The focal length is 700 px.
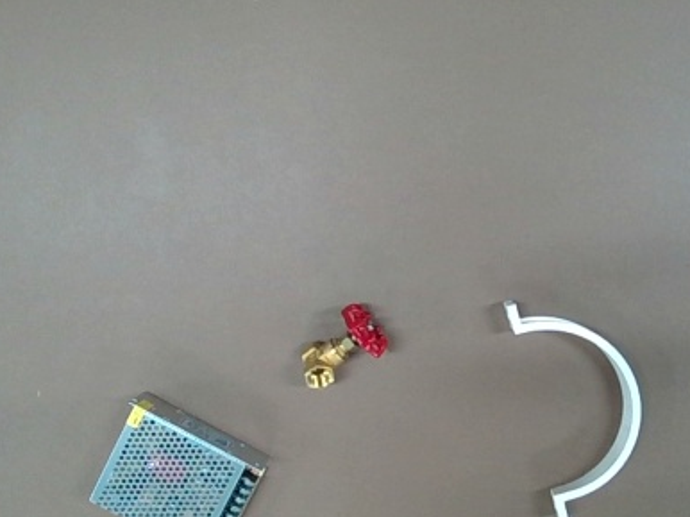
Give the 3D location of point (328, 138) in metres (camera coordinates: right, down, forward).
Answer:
(-0.014, -0.102, 0.604)

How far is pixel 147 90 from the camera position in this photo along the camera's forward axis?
614 mm

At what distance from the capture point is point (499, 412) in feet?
1.99

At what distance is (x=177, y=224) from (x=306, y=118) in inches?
5.74

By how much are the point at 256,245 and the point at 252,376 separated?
117mm

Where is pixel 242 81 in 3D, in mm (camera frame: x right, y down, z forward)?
(-87, -151, 607)

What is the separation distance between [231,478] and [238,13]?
0.40m

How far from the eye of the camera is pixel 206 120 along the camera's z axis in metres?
0.61

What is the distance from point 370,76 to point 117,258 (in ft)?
0.90

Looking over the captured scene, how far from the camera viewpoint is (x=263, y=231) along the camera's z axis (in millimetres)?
613

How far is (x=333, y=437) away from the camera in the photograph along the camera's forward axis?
0.62m

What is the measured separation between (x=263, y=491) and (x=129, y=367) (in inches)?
6.53

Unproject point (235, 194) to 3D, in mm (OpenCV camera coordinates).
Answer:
(-95, -55, 613)

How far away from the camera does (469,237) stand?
59.9 cm

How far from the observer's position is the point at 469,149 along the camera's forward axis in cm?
59.5

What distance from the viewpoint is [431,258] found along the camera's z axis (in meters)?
0.60

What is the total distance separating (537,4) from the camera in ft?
1.92

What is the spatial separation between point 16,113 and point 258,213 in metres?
0.23
